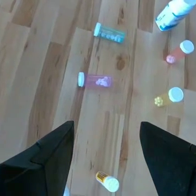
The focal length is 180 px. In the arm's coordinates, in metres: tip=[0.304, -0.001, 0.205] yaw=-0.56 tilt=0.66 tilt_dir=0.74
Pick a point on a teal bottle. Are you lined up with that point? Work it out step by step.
Teal bottle: at (109, 33)
Where the gripper would land if lowered straight down: (75, 143)
Error right in the picture: about 0.063 m
Error up in the picture: about 0.227 m
Picture right, in the arm's axes = (cos(yaw), sin(yaw)) = (cos(-0.56), sin(-0.56)) = (0.847, -0.531)
Picture up, in the arm's axes = (-sin(yaw), cos(yaw)) = (0.531, 0.847)
Move = error right * picture right + error up * picture up = 0.063 * (0.847, -0.531) + 0.227 * (0.531, 0.847) = (0.174, 0.159) m
New position = tip + move = (0.304, -0.001) + (0.174, 0.159) = (0.478, 0.158) m
Distance to move = sqrt(0.174^2 + 0.159^2) = 0.236 m
Lined up (within 0.02 m)? 0.236 >= 0.02, so no
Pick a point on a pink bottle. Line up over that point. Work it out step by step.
Pink bottle: at (94, 81)
Where the gripper would land if lowered straight down: (75, 143)
Error right in the picture: about 0.034 m
Error up in the picture: about 0.121 m
Picture right, in the arm's axes = (cos(yaw), sin(yaw)) = (cos(-0.56), sin(-0.56)) = (0.847, -0.531)
Picture up, in the arm's axes = (-sin(yaw), cos(yaw)) = (0.531, 0.847)
Move = error right * picture right + error up * picture up = 0.034 * (0.847, -0.531) + 0.121 * (0.531, 0.847) = (0.093, 0.084) m
New position = tip + move = (0.304, -0.001) + (0.093, 0.084) = (0.397, 0.083) m
Distance to move = sqrt(0.093^2 + 0.084^2) = 0.125 m
Lined up to begin with (within 0.02 m)? 0.125 >= 0.02, so no
